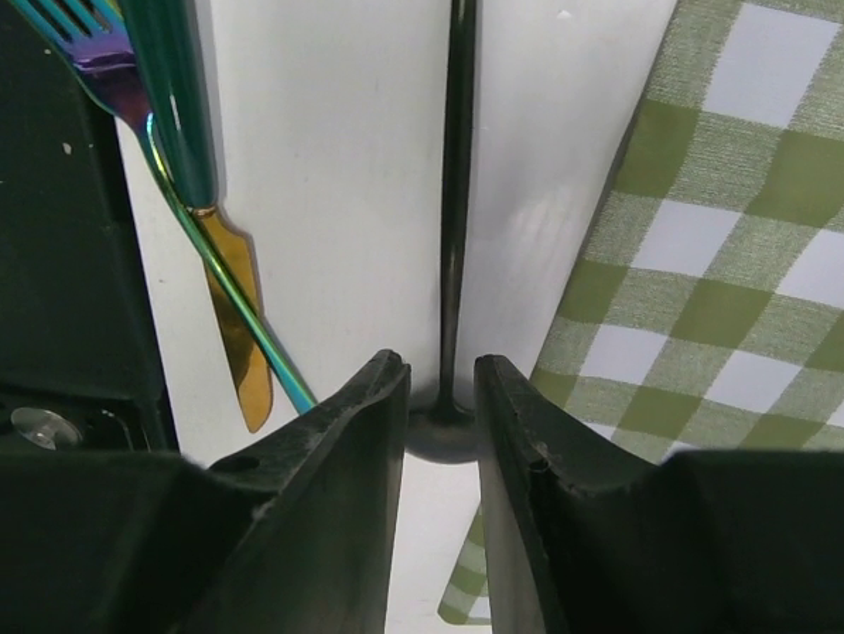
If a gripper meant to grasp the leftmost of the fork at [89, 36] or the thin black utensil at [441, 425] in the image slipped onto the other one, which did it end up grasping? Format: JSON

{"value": "the thin black utensil"}

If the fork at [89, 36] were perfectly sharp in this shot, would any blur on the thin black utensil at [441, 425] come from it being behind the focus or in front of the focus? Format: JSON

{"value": "behind the focus"}

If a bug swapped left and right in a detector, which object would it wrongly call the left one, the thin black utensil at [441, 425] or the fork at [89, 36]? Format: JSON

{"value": "the thin black utensil"}

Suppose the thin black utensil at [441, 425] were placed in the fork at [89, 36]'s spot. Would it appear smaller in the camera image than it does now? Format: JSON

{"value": "no"}

